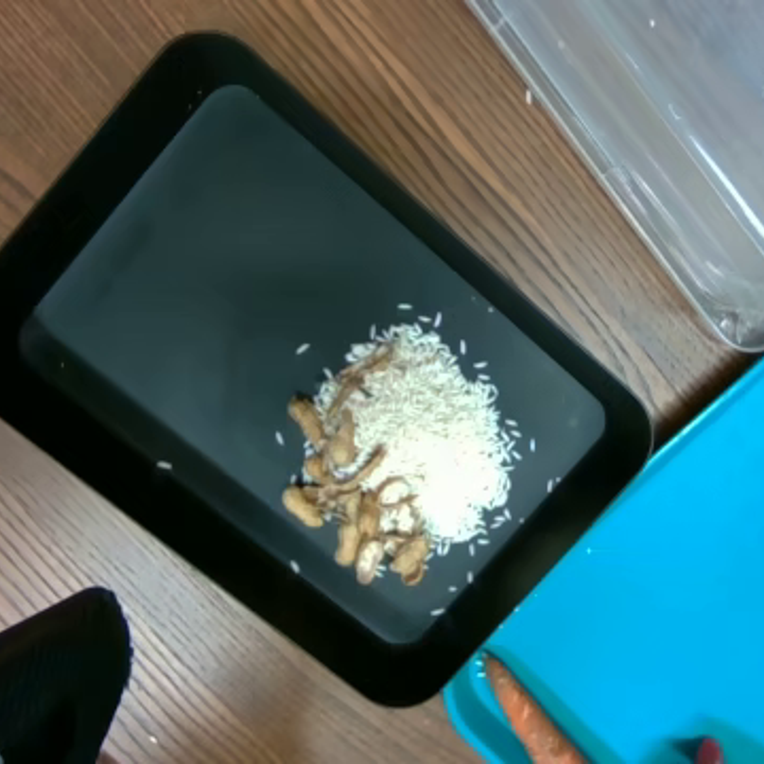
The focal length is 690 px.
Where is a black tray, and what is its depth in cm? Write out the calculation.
Location: (223, 242)
Endpoints: (60, 180), (541, 574)
Size in the image = √((541 - 60)² + (574 - 180)²) = 622 px
Physical size ≈ 27.2 cm
Distance from the camera = focal length · physical size / size in the image = 690 · 27.2 / 622 = 30.2 cm
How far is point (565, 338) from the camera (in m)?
0.327
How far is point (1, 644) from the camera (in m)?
0.074
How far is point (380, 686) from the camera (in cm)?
33.2
